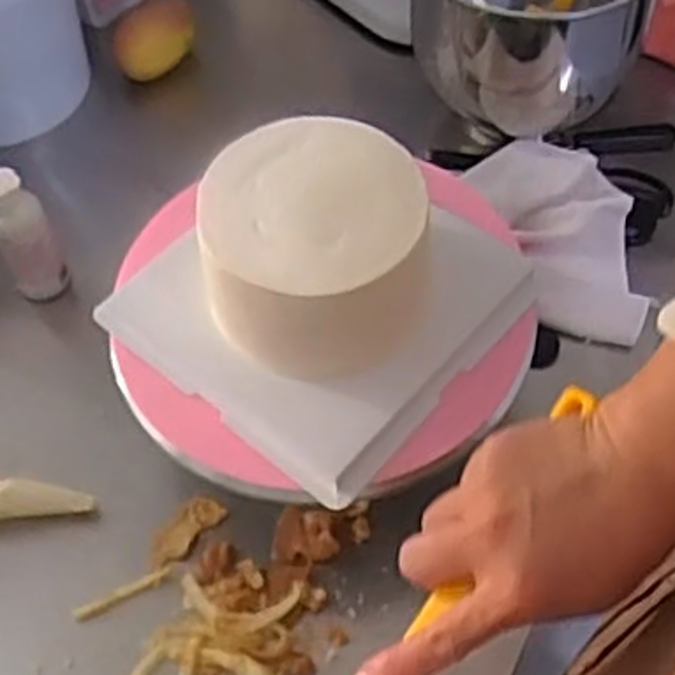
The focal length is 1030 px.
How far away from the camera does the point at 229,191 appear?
2.107ft

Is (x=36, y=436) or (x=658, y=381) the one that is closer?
(x=658, y=381)

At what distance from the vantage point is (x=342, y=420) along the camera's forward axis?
2.204 ft

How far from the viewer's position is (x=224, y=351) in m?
0.690

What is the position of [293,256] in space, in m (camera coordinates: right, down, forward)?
(-0.026, -0.048, 0.615)

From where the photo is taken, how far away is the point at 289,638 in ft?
2.369

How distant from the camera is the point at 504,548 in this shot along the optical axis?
16.65 inches

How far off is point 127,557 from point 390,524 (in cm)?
18.9

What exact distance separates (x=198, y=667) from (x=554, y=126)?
523 millimetres

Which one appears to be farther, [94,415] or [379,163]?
[94,415]

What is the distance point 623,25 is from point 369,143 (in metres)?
0.389

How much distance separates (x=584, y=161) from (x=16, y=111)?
20.53 inches

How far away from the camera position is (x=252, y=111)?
1071mm

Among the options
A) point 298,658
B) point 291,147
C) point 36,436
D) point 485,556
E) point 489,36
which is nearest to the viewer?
point 485,556

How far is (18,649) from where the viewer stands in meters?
0.734

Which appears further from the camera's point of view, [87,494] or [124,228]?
[124,228]

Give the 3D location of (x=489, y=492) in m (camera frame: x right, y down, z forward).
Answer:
(0.064, 0.066, 0.438)

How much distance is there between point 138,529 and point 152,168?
13.77 inches

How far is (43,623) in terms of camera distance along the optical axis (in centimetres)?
74.3

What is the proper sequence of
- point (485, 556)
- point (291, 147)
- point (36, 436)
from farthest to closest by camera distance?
point (36, 436) → point (291, 147) → point (485, 556)

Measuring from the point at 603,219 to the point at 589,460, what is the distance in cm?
48.1

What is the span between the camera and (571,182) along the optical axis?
88.7 cm

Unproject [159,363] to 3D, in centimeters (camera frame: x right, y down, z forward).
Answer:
(-11.7, 1.7, 70.3)
